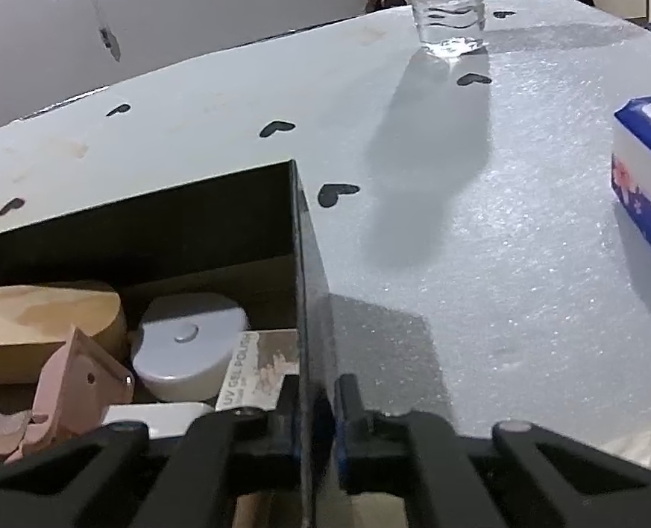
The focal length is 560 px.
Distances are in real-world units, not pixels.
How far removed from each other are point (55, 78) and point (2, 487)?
4.074ft

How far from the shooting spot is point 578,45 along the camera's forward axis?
0.419 metres

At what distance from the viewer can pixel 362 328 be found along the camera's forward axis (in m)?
0.224

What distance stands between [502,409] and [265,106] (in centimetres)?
32.8

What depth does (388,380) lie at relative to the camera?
20.1 centimetres

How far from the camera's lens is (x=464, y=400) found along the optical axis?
0.612ft

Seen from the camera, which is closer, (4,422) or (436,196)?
(4,422)

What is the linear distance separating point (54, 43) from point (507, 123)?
3.516 ft

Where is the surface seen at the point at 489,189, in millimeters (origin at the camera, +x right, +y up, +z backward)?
(86, 39, -281)

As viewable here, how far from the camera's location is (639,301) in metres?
0.200

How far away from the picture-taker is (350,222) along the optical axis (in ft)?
0.931

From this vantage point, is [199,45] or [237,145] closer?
[237,145]

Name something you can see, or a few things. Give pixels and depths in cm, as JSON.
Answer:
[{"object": "pale heart-printed table", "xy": [461, 195], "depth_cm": 28.2}, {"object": "small printed carton", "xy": [249, 372], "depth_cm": 18.7}, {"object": "black box", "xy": [104, 223], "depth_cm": 21.6}, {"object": "white round puck", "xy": [188, 342], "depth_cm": 21.2}, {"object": "wooden oval case", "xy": [36, 328], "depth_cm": 20.0}]

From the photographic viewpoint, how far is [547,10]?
0.507 meters

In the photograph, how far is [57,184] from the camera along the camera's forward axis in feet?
1.347

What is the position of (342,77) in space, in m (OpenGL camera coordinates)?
(0.014, 0.155, -0.445)

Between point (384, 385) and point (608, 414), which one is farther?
point (384, 385)

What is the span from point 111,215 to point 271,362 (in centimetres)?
9.1
